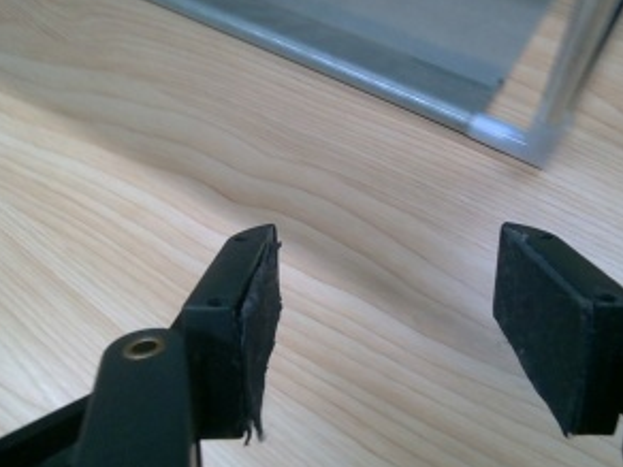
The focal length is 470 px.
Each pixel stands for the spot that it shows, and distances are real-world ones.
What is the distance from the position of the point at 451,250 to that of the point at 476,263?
0.036ft

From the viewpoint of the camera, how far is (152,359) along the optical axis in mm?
67

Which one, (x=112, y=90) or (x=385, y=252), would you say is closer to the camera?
(x=385, y=252)

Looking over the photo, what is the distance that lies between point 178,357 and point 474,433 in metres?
0.13

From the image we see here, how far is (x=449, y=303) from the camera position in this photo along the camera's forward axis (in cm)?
17.4

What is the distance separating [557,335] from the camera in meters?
0.07

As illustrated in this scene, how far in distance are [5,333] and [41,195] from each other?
66 millimetres

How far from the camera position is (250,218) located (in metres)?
0.20

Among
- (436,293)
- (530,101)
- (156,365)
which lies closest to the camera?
(156,365)

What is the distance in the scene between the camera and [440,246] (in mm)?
184

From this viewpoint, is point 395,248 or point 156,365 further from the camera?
point 395,248

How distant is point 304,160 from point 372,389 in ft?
0.34

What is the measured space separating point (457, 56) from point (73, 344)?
0.699 ft

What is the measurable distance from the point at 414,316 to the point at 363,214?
48 mm

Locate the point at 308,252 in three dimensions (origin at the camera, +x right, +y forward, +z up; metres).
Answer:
(-0.001, 0.193, -0.008)

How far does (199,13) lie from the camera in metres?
0.26

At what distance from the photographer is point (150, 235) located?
0.689 feet

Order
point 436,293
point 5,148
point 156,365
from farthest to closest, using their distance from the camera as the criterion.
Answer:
point 5,148 → point 436,293 → point 156,365

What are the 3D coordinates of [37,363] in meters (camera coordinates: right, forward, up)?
(-0.109, 0.195, -0.052)

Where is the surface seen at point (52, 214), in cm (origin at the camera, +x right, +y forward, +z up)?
(-11.9, 22.4, 0.9)

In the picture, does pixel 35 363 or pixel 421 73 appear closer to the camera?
pixel 35 363

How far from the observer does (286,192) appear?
207mm

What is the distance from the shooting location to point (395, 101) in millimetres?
213
